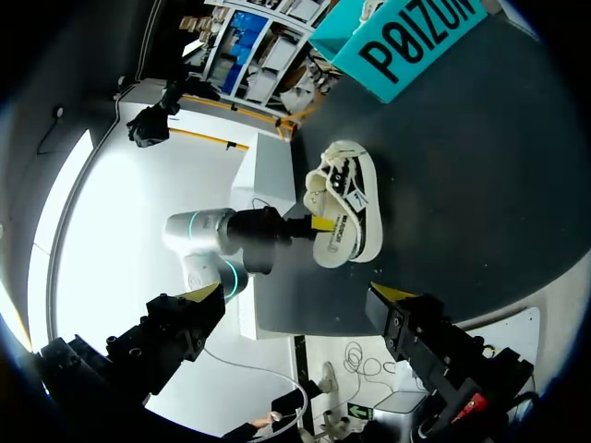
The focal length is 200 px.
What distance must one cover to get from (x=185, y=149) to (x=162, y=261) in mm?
1167

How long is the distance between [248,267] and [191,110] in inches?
93.05

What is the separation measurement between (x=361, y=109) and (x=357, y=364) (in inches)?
57.76

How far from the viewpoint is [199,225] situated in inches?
14.02

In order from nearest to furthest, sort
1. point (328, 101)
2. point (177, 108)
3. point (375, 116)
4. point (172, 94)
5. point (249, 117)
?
1. point (375, 116)
2. point (328, 101)
3. point (172, 94)
4. point (177, 108)
5. point (249, 117)

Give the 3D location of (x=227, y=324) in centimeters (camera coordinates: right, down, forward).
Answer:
(-57.9, 88.0, 138.6)

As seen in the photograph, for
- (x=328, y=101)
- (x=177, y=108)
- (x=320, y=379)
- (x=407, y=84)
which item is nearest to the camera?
(x=407, y=84)

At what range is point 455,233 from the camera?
19.7 cm

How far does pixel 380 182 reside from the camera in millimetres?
332

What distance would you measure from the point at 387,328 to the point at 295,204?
0.55 metres

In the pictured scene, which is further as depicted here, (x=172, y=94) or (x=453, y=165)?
(x=172, y=94)

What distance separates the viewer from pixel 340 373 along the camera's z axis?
3.750ft

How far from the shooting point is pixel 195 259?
37.0cm

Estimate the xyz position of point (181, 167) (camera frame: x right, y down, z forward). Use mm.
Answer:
(-1150, -513, 1653)

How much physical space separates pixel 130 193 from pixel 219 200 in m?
0.93

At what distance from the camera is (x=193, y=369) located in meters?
1.06

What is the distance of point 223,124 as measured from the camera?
2.02 m

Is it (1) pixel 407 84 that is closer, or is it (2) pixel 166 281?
(1) pixel 407 84

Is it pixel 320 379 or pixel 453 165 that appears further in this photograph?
pixel 320 379

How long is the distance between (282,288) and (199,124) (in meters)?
2.13

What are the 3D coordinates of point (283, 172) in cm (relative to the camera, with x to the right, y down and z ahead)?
(-4.7, -15.7, 64.1)

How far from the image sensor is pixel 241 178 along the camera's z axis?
3.020 feet

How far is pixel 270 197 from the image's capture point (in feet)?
1.88
